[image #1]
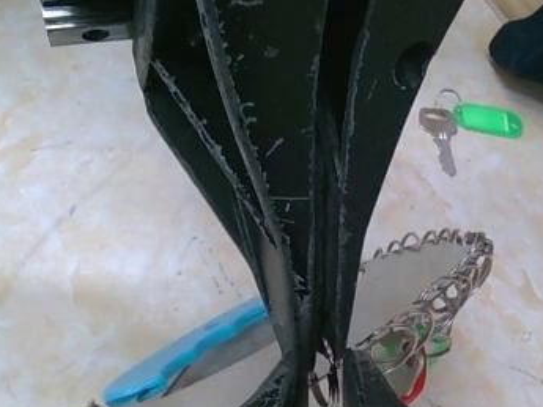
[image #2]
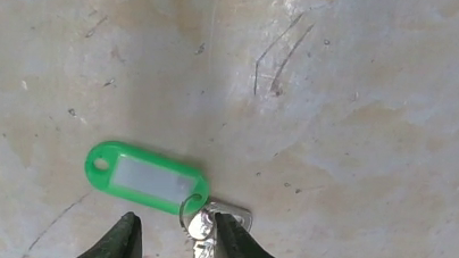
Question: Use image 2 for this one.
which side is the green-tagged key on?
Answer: left

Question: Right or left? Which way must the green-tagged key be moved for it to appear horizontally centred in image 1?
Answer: left

